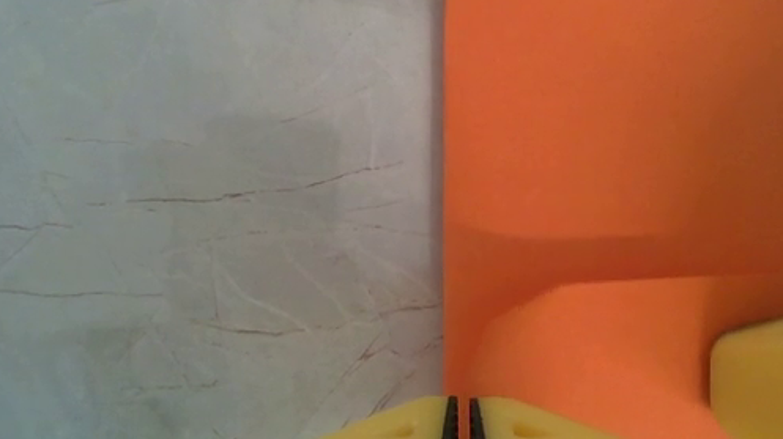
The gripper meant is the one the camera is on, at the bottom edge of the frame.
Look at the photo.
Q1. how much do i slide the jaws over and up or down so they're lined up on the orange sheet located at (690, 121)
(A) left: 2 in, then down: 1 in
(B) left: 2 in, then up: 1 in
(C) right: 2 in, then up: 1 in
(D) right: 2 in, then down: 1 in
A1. C

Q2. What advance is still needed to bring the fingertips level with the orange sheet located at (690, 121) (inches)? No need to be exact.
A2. 2 in

